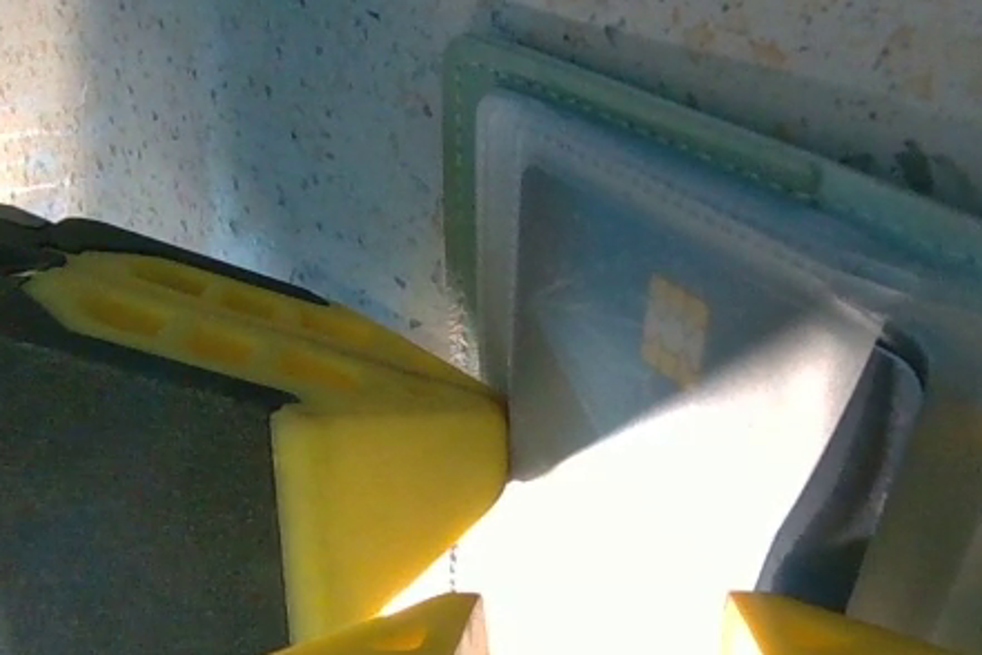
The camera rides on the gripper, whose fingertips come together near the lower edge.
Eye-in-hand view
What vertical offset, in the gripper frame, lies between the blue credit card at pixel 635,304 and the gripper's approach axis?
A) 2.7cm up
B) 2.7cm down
A)

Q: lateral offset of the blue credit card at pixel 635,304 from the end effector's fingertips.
0.4cm to the right

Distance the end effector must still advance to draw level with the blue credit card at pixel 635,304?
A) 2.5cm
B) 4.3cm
A)

